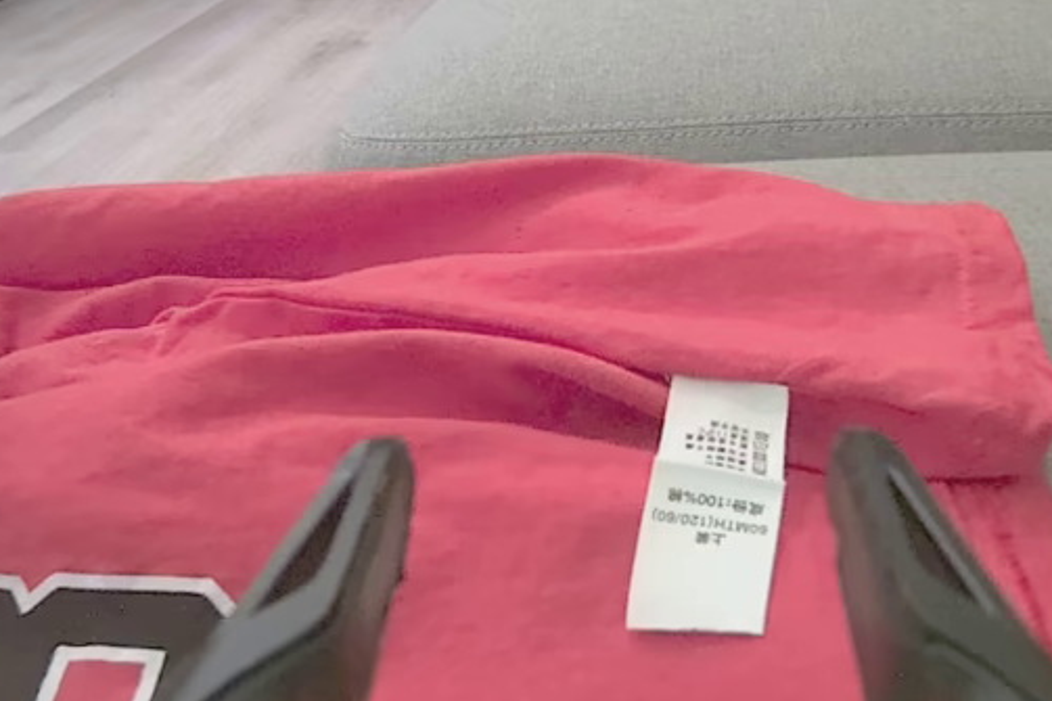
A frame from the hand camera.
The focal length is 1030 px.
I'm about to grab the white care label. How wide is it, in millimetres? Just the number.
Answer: 25
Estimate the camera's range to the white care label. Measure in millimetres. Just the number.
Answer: 192
